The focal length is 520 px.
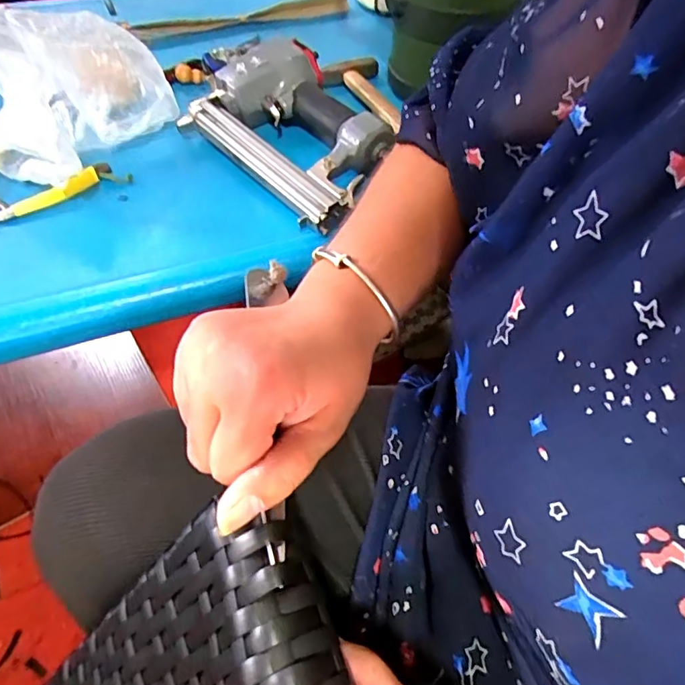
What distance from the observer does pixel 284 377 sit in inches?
8.39

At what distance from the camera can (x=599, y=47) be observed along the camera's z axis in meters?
0.20

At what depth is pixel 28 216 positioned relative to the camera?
48.9cm

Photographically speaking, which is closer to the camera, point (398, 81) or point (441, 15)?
point (441, 15)

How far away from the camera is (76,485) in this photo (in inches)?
13.19

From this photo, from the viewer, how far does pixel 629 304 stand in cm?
16.5

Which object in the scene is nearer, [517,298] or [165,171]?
[517,298]

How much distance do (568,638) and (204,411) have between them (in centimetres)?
15.8

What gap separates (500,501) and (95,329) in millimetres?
362

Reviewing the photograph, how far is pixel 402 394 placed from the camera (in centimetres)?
37.3

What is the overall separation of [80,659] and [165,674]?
11.2 cm

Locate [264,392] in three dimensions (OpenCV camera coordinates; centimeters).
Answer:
(-3.1, 2.0, 20.9)

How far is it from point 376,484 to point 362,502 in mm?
14

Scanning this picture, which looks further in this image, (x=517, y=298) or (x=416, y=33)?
(x=416, y=33)

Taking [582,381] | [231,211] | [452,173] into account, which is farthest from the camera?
[231,211]

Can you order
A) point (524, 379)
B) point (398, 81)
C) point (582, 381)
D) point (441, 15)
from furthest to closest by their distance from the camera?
point (398, 81)
point (441, 15)
point (524, 379)
point (582, 381)

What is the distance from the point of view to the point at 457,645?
0.27m

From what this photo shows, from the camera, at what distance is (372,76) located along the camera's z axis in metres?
0.66

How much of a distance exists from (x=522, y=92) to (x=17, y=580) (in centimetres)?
90.1

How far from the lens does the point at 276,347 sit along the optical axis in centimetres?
21.7

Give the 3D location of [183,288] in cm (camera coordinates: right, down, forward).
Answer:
(-13.5, -4.6, 44.9)

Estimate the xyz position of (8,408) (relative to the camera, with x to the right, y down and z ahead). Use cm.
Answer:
(-57.5, 11.5, 92.7)

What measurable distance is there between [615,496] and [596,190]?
10.7 centimetres
